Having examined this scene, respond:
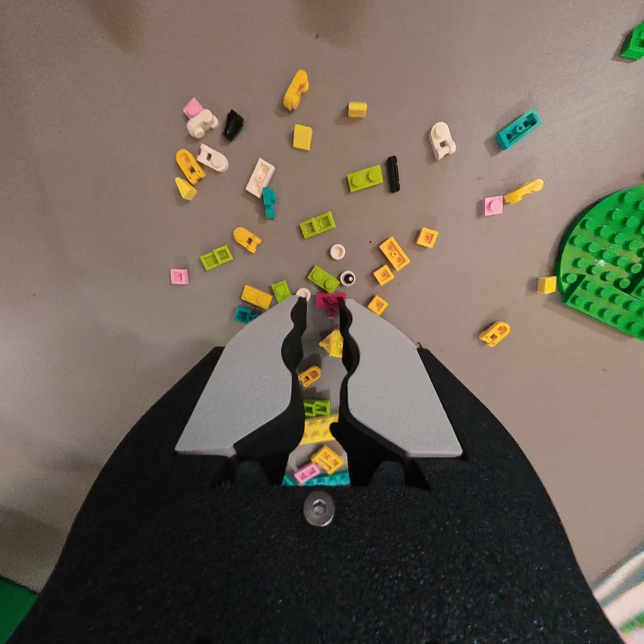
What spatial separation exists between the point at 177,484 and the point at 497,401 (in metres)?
0.17

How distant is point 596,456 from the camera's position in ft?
0.53

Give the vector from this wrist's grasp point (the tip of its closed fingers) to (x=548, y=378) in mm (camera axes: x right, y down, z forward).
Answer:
(128, 42, 10)

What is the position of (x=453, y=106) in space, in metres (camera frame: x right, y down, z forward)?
(0.060, -0.098, 0.123)

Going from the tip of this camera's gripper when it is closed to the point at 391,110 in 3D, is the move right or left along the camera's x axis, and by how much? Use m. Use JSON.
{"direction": "right", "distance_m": 0.032}

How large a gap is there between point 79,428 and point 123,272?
12.0 cm

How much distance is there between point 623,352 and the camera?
0.478 feet

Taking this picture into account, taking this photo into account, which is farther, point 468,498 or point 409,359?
point 409,359

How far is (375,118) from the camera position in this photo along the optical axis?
4.96 inches

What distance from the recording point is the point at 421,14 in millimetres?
115

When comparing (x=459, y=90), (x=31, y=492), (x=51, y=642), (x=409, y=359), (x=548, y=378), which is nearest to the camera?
(x=51, y=642)

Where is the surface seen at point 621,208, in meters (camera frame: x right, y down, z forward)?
(0.139, -0.053, 0.125)

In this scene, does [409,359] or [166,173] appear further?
[166,173]

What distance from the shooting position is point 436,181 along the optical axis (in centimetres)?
13.1

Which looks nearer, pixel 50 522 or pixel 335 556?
pixel 335 556

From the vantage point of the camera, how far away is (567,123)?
0.397 feet

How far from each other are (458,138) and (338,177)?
0.06 m

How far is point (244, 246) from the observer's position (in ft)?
0.47

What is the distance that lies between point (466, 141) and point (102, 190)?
185mm

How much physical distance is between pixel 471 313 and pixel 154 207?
18.0 cm

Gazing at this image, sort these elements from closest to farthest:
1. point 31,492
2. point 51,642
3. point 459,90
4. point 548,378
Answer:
point 51,642
point 459,90
point 548,378
point 31,492

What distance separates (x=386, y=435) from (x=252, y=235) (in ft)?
0.38

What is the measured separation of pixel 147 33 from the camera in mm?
124

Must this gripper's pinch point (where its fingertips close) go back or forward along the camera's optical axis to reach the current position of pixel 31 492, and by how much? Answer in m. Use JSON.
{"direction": "forward", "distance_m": 0.063}

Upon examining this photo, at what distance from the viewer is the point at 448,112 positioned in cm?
12.3

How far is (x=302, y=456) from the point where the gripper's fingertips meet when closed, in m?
0.11

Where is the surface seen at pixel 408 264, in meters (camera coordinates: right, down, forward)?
(0.045, -0.030, 0.142)
